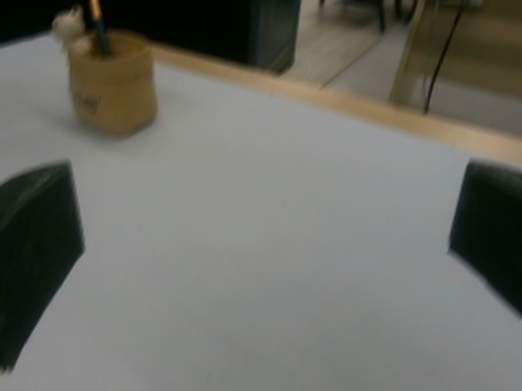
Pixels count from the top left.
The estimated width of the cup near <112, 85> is 8 centimetres.
